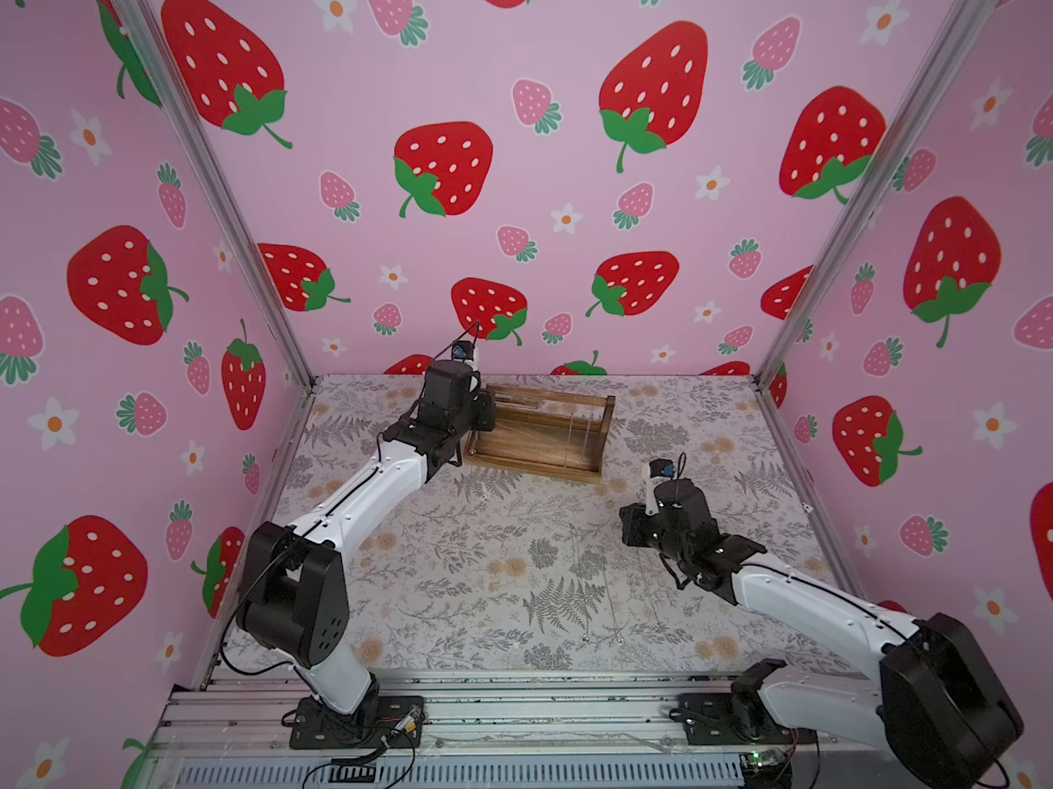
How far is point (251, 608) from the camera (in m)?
0.475
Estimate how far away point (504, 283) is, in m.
1.064
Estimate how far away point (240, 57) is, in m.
0.750
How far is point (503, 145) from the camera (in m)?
0.860
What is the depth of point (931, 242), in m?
0.779
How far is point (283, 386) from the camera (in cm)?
118.7
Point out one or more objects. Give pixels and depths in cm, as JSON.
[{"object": "aluminium base rail", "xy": [486, 731], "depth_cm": 75.3}]
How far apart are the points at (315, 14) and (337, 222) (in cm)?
32.2
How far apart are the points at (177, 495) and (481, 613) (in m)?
0.555
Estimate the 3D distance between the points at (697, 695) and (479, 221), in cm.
93.0
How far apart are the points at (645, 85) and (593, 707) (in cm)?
101.6
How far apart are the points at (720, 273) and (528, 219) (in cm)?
44.4
